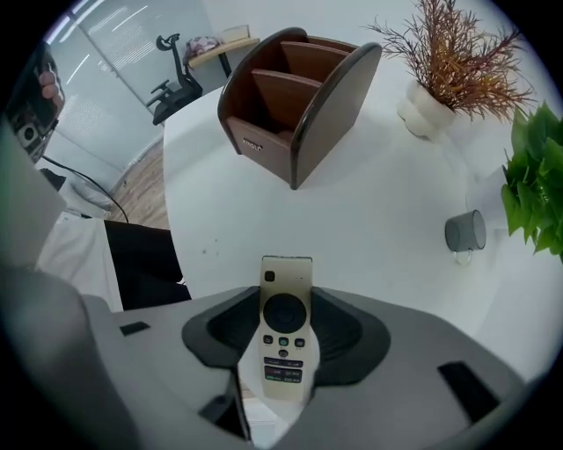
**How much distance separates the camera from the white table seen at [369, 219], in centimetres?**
13.7 centimetres

